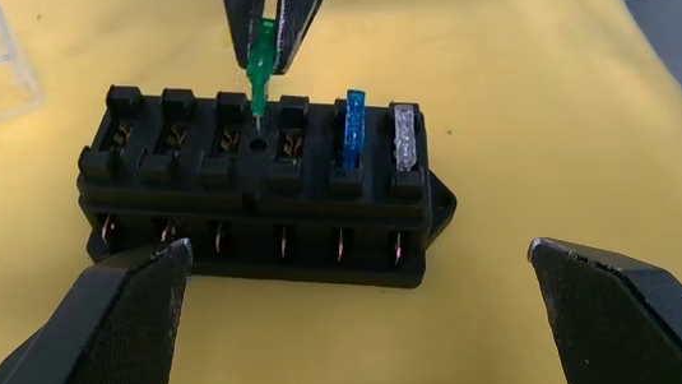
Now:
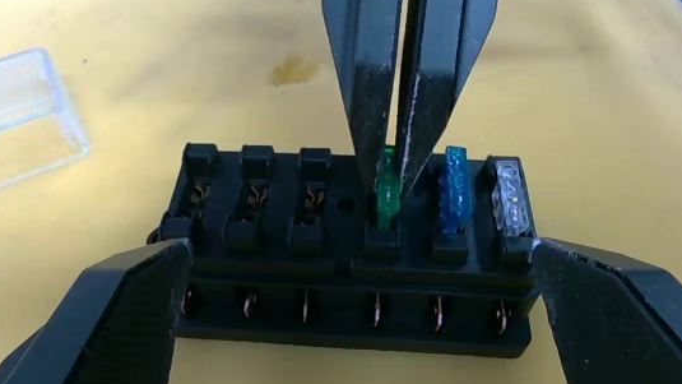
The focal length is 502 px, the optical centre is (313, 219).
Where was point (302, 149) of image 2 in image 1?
[219, 94]
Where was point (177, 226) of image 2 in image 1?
[97, 158]
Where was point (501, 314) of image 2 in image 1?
[397, 245]
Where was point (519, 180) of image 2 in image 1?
[413, 122]
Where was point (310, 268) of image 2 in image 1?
[222, 201]
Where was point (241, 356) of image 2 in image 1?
hidden
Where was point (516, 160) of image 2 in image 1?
[414, 105]
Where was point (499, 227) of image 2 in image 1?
[393, 164]
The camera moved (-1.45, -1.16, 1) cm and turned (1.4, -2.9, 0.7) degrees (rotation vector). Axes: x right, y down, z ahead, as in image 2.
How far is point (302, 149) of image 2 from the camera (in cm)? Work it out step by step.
In image 1: (219, 94)
Lens distortion: small
Without the rotation = (219, 94) rotated by (-1.4, 2.9, -0.7) degrees = (244, 109)
Disparity in x = 244 - 302 = -58 px
Pixels from centre = 244 - 313 = -69 px
Depth = (focal length × move right - pixels from centre × move ahead) / disparity = (502 × (-1.45) - (-69) × 1) / (-58) = (-727.9 - (-69)) / (-58) = -658.9 / (-58) = 11.4 cm
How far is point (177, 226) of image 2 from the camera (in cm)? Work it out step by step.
In image 1: (97, 158)
Lens distortion: small
Without the rotation = (97, 158) rotated by (-1.4, 2.9, -0.7) degrees = (126, 174)
Disparity in y = 174 - 226 = -52 px
Pixels from centre = 174 - 219 = -45 px
Depth = (focal length × move down - pixels from centre × move ahead) / disparity = (502 × (-1.16) - (-45) × 1) / (-52) = (-582.32 - (-45)) / (-52) = -537.32 / (-52) = 10.3 cm
